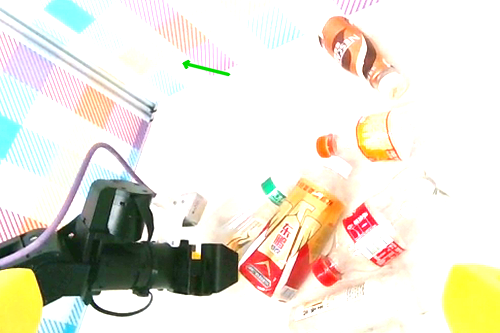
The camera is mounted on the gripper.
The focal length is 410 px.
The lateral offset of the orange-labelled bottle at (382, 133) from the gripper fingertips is 16.3 cm to the right.
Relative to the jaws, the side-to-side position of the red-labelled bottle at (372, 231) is 13.5 cm to the right.
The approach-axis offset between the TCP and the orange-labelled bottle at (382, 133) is 33.6 cm.
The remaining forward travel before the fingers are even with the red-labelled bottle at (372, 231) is 24.8 cm.
